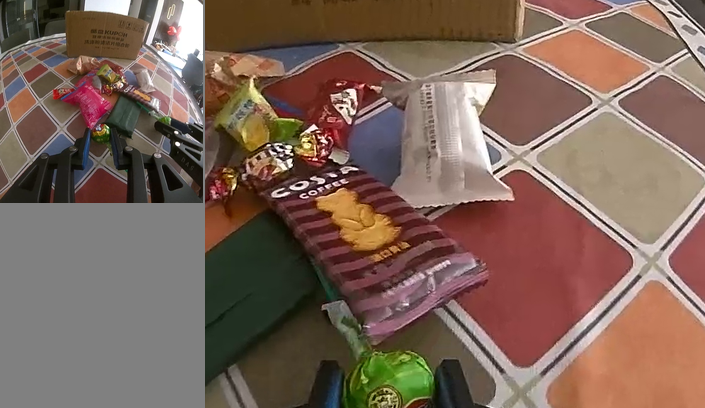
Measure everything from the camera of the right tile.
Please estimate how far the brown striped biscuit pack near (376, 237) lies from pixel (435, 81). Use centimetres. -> 8.1 centimetres
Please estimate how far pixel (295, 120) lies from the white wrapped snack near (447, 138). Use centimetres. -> 6.9 centimetres
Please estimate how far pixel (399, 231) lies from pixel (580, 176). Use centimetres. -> 9.1 centimetres
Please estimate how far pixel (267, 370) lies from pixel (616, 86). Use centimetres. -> 23.7 centimetres
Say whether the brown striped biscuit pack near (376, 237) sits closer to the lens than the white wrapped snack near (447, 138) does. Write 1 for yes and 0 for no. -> 1
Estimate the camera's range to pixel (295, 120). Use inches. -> 7.1 inches
